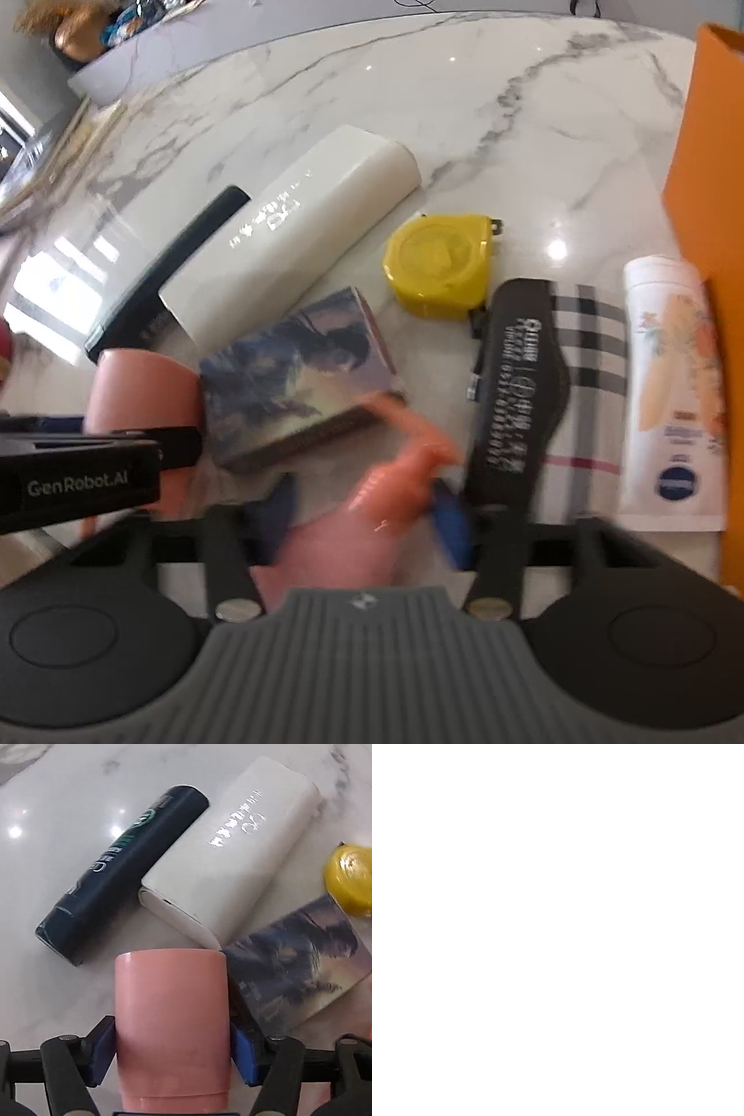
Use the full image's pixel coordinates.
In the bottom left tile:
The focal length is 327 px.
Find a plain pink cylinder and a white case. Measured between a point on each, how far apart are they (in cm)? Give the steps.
Plain pink cylinder: at (170, 1005), depth ≈ 12.3 cm
White case: at (231, 852), depth ≈ 18.6 cm
Difference across the image ≈ 8.6 cm
Depth difference = 18.6 − 12.3 = 6.3 cm
Straight-line distance = √(difference across the image² + depth difference²) = √(8.6² + 6.3²) = 10.7 cm
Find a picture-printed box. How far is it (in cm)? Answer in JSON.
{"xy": [301, 965], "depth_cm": 17.0}
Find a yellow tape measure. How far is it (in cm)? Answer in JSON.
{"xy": [358, 880], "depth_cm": 19.4}
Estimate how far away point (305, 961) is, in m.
0.171
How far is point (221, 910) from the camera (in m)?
0.175
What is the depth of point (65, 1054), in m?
0.091
